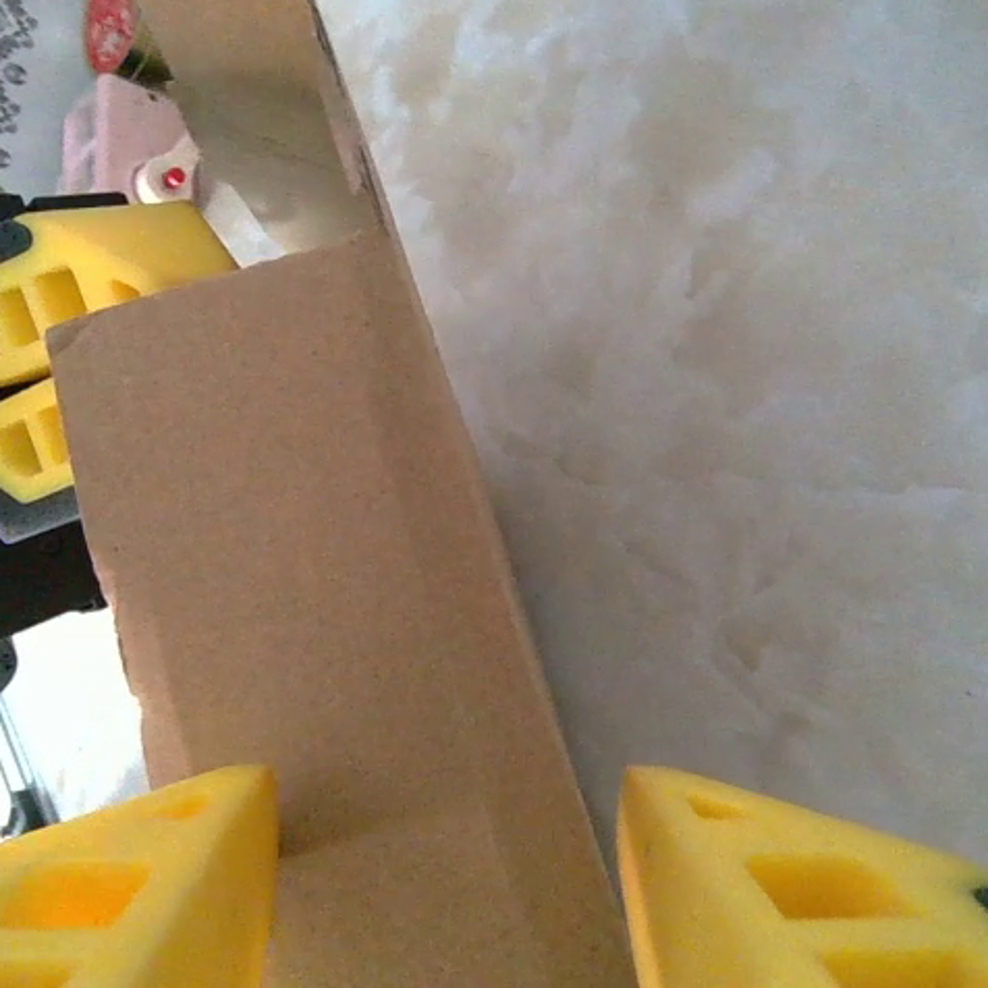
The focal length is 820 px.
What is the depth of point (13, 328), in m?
0.15
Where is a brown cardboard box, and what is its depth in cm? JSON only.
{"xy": [293, 540], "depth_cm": 10.8}
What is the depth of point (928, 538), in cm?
18.1
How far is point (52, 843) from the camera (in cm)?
7.2
